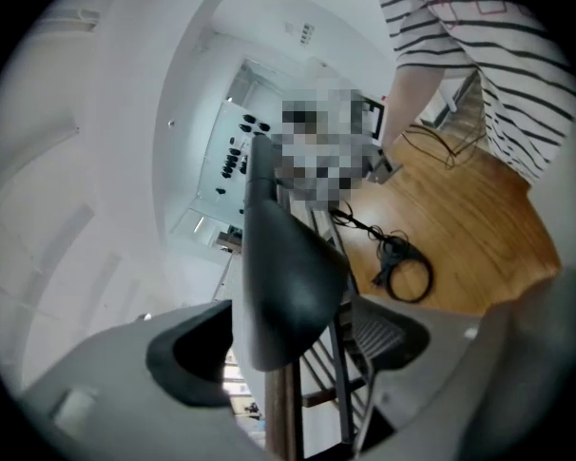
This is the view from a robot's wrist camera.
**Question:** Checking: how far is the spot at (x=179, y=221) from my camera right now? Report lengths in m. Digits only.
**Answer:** 2.95

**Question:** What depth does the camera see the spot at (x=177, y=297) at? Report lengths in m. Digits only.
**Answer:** 4.43

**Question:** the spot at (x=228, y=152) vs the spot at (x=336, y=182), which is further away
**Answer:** spot at (x=228, y=152)

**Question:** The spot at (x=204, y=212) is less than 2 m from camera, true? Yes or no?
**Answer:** No

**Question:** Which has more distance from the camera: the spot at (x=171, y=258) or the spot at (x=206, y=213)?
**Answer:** spot at (x=206, y=213)

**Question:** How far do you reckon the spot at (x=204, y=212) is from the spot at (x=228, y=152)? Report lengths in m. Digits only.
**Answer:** 1.69

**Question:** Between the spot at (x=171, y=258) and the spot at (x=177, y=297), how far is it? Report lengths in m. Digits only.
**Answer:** 3.17

